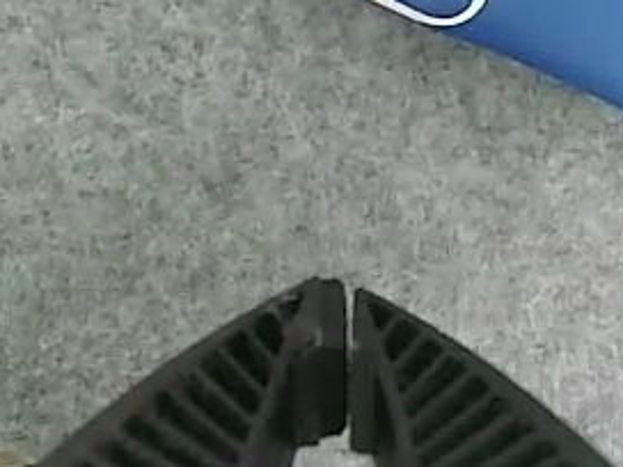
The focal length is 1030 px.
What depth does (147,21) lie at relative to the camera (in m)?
0.245

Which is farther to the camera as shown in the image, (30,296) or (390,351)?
(30,296)

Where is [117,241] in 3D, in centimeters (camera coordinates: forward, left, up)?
(25.1, 4.5, -0.2)

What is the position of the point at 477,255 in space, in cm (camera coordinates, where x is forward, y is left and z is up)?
(27.2, -4.4, -0.6)

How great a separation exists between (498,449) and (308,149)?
159 mm

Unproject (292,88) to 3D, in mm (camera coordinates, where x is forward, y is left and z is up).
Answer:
(255, 5, 36)

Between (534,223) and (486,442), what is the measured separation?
17.6 cm

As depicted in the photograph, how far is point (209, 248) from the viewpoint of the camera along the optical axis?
0.256 meters

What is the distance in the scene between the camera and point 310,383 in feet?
0.415

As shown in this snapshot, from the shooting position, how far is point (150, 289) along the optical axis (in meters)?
0.254

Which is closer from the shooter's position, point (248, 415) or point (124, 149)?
point (248, 415)

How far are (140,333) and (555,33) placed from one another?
121mm

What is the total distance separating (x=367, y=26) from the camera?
257mm

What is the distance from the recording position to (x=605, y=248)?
0.917 ft

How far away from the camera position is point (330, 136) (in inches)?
10.17

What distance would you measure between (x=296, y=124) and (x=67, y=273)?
0.064m

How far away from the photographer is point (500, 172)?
0.270 metres

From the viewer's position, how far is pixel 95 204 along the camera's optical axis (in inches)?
9.78

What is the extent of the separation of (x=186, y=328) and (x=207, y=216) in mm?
28

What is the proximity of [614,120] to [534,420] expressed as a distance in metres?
0.186

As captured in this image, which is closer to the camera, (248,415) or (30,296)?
(248,415)
